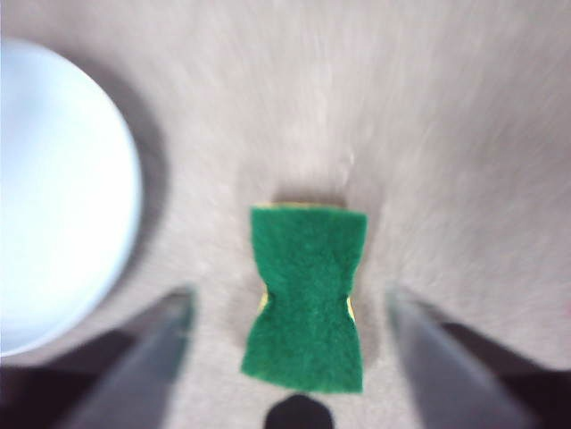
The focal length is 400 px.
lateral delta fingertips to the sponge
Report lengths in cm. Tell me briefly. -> Roughly 0.9 cm right for the sponge.
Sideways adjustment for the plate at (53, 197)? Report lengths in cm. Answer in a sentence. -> That's 16.0 cm left.
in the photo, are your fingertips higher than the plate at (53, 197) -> No.
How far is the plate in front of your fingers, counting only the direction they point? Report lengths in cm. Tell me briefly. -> Something like 14.2 cm.
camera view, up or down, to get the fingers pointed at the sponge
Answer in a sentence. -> The answer is down.
